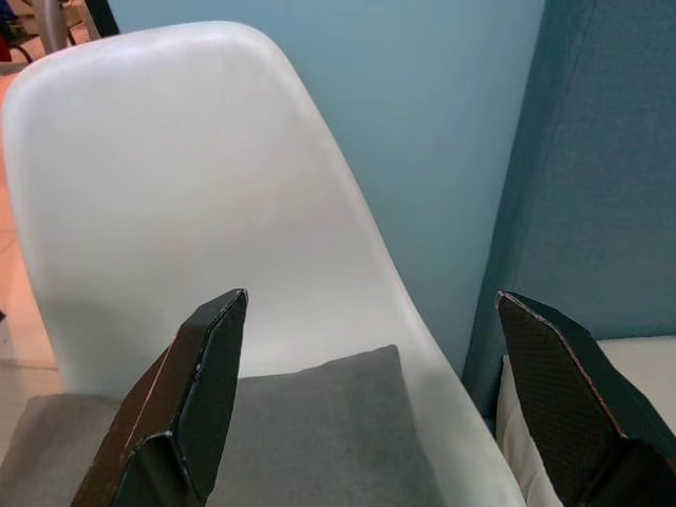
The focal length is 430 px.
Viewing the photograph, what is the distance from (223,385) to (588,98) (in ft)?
1.23

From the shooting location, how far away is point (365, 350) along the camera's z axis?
0.47 metres

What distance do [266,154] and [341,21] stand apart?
0.477ft

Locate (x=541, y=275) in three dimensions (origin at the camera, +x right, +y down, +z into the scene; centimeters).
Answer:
(22.9, 3.1, 48.3)

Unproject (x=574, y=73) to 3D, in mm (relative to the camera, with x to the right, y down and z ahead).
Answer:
(186, -138, 337)

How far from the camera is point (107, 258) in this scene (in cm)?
42.3

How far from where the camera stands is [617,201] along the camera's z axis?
0.41 meters

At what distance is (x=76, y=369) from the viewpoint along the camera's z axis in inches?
16.84

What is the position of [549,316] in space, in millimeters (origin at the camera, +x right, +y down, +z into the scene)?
(45, 15, 91)

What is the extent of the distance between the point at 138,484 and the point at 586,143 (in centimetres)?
41.6

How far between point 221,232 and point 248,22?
209 millimetres

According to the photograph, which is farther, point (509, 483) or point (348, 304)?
point (348, 304)

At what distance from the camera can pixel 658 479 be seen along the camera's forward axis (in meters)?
0.06

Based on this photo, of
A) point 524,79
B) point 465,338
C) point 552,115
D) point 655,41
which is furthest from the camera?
point 465,338

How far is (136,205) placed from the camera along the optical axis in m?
0.42

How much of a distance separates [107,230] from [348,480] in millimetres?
318

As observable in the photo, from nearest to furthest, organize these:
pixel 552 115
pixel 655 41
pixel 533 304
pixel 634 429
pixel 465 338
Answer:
pixel 634 429, pixel 533 304, pixel 655 41, pixel 552 115, pixel 465 338

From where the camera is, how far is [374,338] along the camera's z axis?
478mm

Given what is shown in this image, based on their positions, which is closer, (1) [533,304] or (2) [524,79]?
(1) [533,304]

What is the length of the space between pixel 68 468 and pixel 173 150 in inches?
11.43

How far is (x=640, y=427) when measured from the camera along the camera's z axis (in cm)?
6.6

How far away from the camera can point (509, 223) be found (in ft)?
1.59

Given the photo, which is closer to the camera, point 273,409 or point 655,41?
point 655,41
